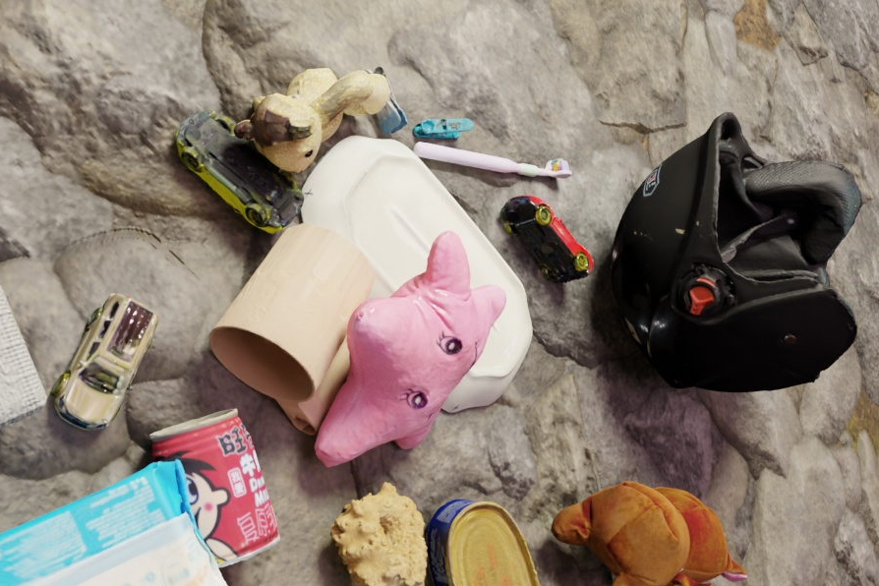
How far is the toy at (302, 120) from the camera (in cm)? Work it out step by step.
Endpoints: (270, 162), (382, 74)
Physical span ~ 10.8 cm
Span in pixels = sqrt((382 - 270)**2 + (162 - 74)**2) = 142 px
Focal length ~ 900 px
Depth = focal length * physical span / span in pixels = 900 * 10.8 / 142 = 68.5 cm
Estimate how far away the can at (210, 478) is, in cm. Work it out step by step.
Endpoints: (191, 419), (245, 560)
Physical span ~ 10.0 cm
Span in pixels = sqrt((245 - 191)**2 + (560 - 419)**2) = 151 px
Depth = focal length * physical span / span in pixels = 900 * 10.0 / 151 = 59.6 cm
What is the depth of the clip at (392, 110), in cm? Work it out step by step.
Endpoints: (373, 70), (402, 128)
Physical span ~ 5.6 cm
Span in pixels = sqrt((402 - 373)**2 + (128 - 70)**2) = 65 px
Depth = focal length * physical span / span in pixels = 900 * 5.6 / 65 = 77.5 cm
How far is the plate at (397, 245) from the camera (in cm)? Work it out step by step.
Endpoints: (332, 147), (509, 385)
Physical span ~ 25.3 cm
Span in pixels = sqrt((509 - 332)**2 + (385 - 147)**2) = 297 px
Depth = focal length * physical span / span in pixels = 900 * 25.3 / 297 = 76.7 cm
